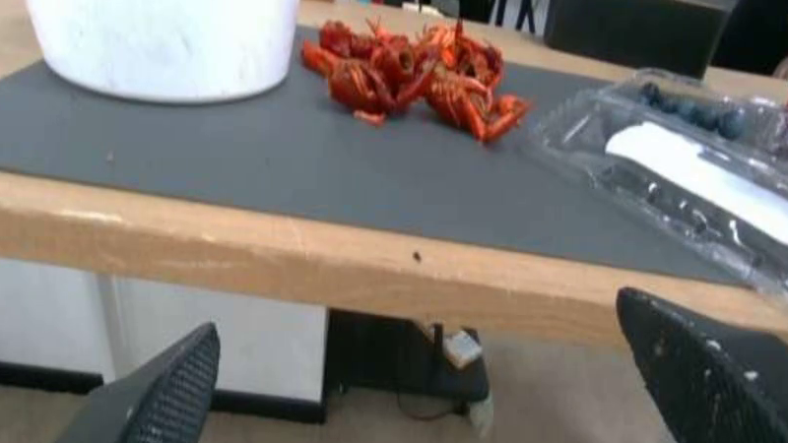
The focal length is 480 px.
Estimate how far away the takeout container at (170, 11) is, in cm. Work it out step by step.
True span ≈ 17.9 cm
Edge pixels: (30, 11), (296, 11)
Span in the image = 296 - 30 = 266 px
Distance = focal length × true span / span in the image = 480 × 17.9 / 266 = 32.3 cm
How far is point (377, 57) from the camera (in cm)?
37.2
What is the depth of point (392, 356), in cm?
126.7
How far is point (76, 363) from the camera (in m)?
1.145
